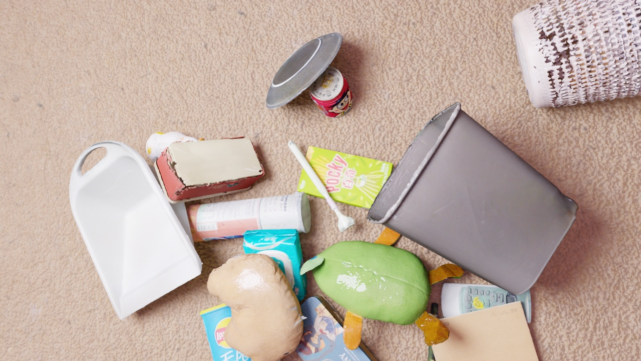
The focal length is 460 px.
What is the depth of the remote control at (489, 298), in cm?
73.2
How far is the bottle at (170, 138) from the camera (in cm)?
86.8
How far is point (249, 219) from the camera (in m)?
0.777
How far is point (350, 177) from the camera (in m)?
0.791
